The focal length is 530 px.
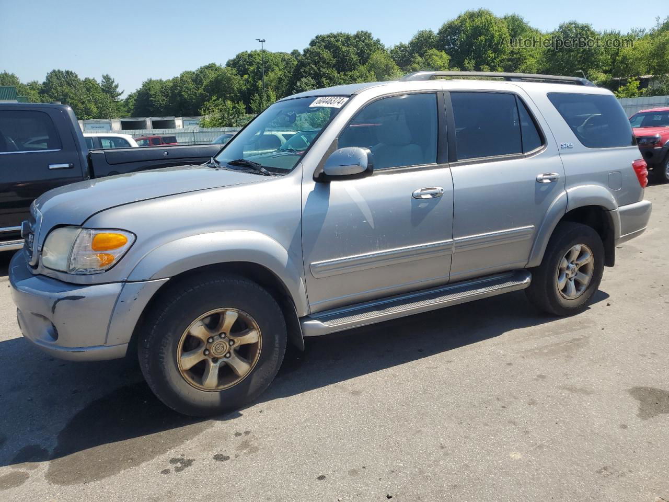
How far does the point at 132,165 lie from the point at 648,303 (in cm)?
600

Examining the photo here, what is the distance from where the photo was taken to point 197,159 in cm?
721

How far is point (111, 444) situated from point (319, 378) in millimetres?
1337

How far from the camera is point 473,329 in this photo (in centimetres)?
443

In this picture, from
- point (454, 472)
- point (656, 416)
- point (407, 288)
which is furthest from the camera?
point (407, 288)

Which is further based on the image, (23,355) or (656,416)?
(23,355)

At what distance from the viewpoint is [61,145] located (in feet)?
21.2

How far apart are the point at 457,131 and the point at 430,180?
1.67 ft

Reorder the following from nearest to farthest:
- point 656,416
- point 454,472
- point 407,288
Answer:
point 454,472
point 656,416
point 407,288

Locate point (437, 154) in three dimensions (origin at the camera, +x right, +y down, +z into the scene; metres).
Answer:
(0.73, -0.68, 3.77)

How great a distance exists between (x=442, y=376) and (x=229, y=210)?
1796mm

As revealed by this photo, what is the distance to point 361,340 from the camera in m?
4.26

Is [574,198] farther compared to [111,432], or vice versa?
[574,198]

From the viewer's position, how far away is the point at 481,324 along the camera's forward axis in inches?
179

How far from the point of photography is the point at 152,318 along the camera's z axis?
2.84 m

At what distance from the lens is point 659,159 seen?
12.6 meters

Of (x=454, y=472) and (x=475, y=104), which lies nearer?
(x=454, y=472)

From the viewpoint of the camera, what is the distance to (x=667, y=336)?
4184 mm

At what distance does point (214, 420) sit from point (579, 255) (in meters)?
3.28

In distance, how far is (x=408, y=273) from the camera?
3645 millimetres

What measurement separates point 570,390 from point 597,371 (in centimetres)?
40

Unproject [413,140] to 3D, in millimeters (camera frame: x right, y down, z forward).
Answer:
(552, -773, 3738)

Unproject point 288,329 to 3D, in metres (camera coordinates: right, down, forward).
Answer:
(-0.30, 0.51, 3.43)
